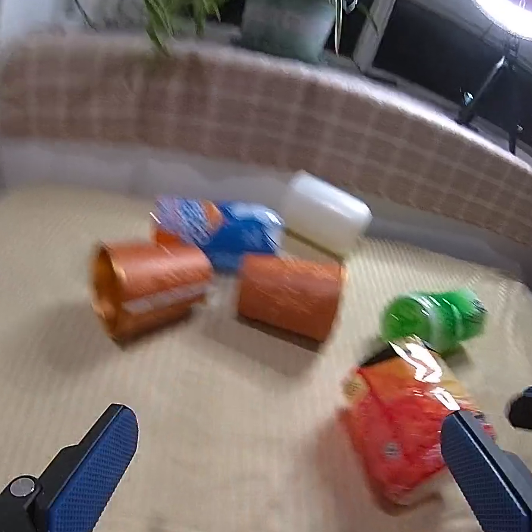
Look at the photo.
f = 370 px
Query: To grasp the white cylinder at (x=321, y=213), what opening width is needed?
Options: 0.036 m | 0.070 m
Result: 0.070 m
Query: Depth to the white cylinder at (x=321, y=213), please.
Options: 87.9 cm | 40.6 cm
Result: 40.6 cm
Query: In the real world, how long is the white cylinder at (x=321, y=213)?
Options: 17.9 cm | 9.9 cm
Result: 9.9 cm
